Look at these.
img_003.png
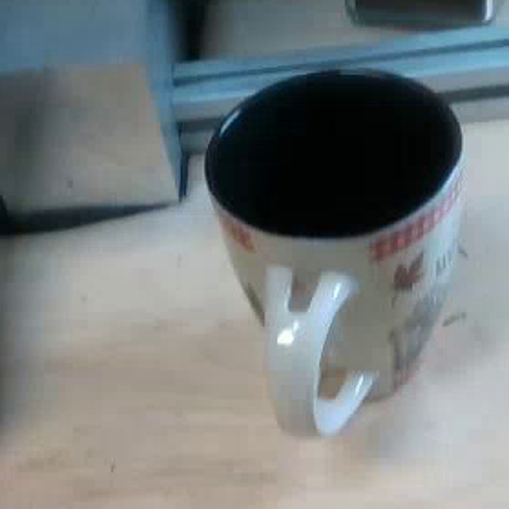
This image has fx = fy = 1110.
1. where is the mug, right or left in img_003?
right
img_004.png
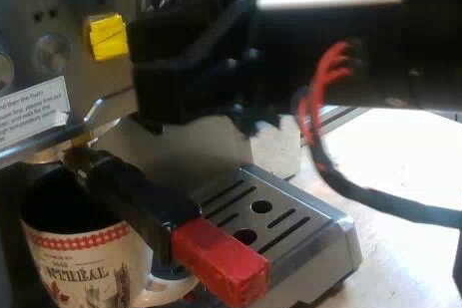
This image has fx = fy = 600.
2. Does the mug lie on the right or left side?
left
